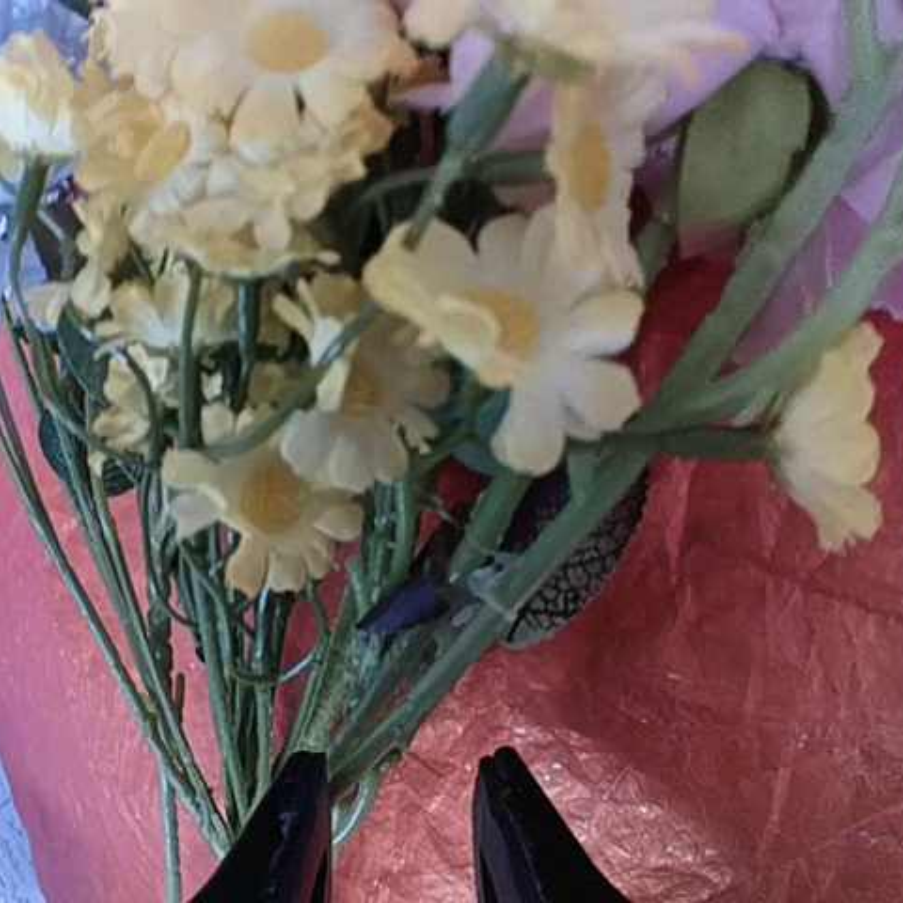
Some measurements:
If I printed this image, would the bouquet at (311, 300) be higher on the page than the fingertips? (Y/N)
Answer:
Y.
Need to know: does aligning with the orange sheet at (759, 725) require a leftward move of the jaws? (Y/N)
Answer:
N.
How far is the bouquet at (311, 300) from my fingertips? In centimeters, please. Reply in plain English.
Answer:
The bouquet at (311, 300) is located 7.4 centimeters from the end effector's fingertips.
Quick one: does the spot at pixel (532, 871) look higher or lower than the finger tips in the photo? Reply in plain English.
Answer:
The spot at pixel (532, 871) is lower in the photo.
